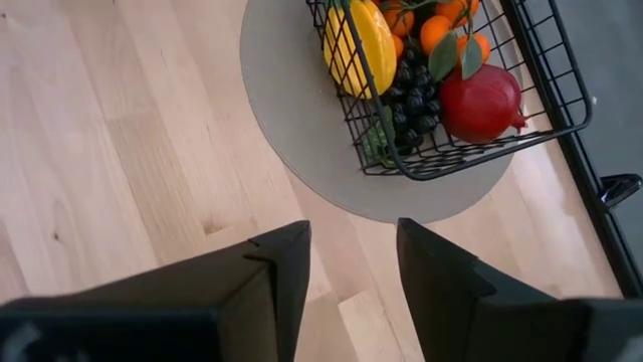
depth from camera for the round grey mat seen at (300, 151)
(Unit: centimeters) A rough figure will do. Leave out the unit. 34
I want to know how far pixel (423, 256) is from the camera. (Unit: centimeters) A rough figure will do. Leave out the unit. 8
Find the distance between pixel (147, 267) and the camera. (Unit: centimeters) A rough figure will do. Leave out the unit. 29
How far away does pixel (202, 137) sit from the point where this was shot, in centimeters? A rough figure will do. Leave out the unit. 32
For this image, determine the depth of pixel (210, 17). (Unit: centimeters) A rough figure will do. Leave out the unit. 33
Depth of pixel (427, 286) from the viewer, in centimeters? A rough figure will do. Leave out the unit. 8
